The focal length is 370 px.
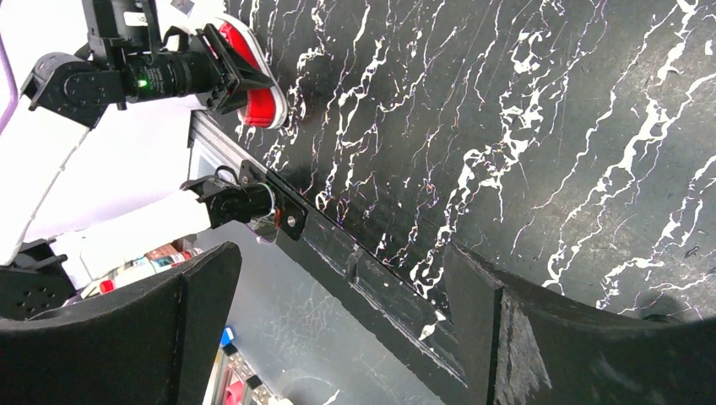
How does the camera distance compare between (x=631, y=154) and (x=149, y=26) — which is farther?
(x=149, y=26)

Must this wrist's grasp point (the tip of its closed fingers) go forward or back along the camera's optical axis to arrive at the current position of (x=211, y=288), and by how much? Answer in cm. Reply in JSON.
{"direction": "back", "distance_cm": 3.2}

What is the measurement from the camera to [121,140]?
74.2 cm

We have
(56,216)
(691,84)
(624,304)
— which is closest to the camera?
(691,84)

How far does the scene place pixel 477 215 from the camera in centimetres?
44.3

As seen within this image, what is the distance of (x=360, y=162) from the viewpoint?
0.55 metres

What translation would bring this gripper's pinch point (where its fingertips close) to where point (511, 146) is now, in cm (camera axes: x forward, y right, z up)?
(25.3, 17.6, 8.4)

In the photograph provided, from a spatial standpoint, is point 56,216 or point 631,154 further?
point 56,216

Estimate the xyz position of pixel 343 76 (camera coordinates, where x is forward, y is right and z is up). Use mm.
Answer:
(535, -23, 190)

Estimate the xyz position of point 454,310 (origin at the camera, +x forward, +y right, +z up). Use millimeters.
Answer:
(132, 35, -38)

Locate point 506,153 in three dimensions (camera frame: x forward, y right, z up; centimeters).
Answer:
(40.7, 16.5, 5.9)

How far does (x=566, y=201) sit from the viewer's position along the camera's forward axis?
1.235ft

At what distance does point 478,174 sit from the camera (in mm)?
433

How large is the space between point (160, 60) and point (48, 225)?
1.753 feet

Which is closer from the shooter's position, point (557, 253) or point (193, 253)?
point (557, 253)

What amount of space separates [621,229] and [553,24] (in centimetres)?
21.0

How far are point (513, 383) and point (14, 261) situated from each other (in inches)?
21.95

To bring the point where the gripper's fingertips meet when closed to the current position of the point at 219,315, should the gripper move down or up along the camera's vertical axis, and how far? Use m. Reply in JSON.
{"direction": "down", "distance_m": 0.020}

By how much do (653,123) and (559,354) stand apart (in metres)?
0.35

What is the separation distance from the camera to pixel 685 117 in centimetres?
30.7

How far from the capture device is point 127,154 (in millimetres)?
767

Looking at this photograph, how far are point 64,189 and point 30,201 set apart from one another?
1.248 ft

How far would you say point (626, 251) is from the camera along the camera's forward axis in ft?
1.15

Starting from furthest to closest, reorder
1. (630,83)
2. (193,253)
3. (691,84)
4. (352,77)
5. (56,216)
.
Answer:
(193,253) > (56,216) > (352,77) > (630,83) > (691,84)

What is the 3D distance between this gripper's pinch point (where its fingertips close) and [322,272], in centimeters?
51.1

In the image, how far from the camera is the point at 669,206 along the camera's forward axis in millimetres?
324

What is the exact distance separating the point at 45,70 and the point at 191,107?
17.95 inches
